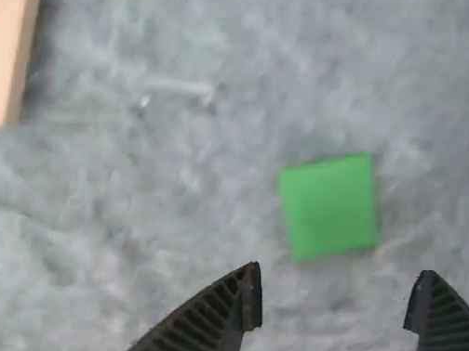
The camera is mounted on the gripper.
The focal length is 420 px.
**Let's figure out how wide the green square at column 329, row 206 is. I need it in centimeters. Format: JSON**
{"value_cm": 3.7}

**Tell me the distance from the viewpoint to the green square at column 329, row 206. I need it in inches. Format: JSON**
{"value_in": 6.5}

